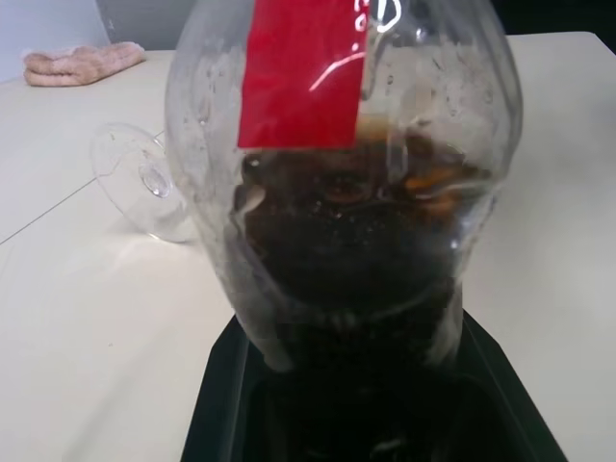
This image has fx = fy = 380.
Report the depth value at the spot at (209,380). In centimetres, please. 6.3 centimetres.
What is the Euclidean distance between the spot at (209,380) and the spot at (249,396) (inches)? 0.3 inches.
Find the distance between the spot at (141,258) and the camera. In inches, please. 8.7 inches.
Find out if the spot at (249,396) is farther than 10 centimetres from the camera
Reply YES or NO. NO.
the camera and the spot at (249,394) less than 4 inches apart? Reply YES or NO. YES.
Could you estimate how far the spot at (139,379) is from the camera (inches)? 6.1 inches.
